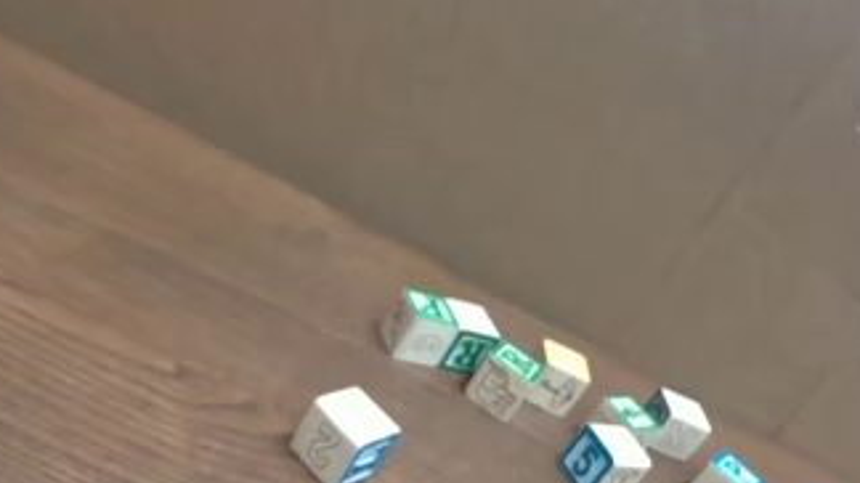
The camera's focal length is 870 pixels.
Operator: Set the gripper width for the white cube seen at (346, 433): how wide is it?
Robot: 39 millimetres.
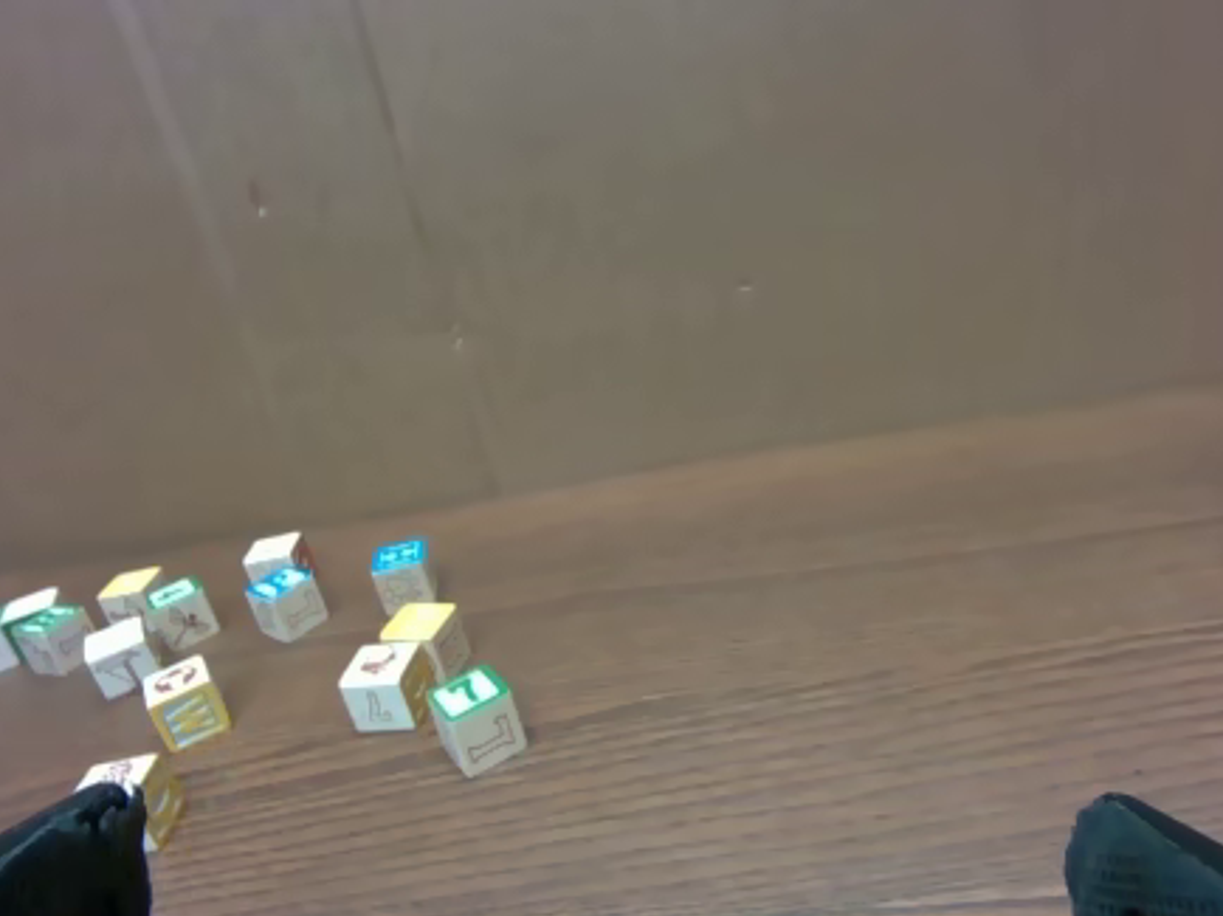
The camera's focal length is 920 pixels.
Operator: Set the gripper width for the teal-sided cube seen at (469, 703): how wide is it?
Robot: 33 millimetres.
